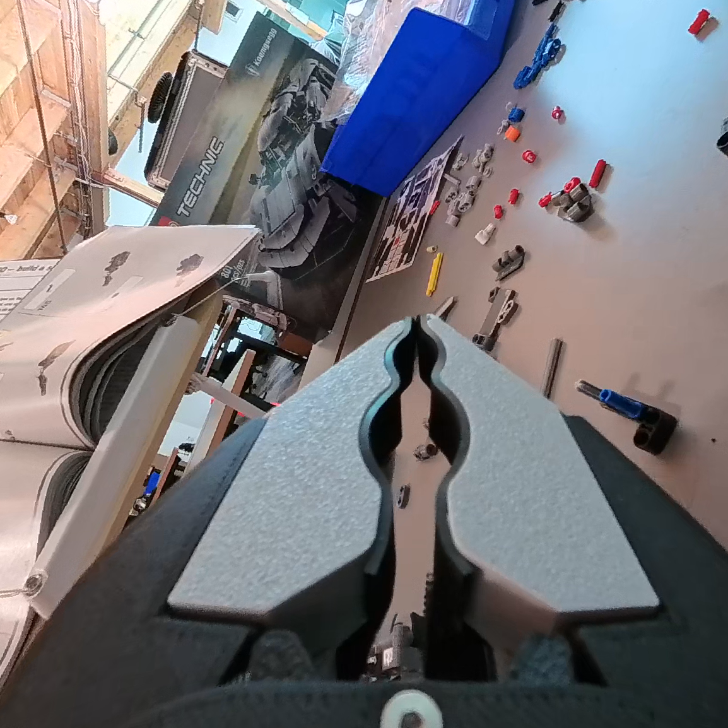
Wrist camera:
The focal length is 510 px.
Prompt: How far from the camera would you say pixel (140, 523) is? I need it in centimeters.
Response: 7.8 cm.

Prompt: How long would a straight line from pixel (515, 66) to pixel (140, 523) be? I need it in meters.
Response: 0.528 m.

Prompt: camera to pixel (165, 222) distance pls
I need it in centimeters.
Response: 67.4 cm.

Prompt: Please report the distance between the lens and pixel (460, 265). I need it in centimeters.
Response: 39.9 cm.

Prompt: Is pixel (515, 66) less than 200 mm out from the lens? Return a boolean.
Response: False

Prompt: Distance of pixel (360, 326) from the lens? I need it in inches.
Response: 23.6 in.

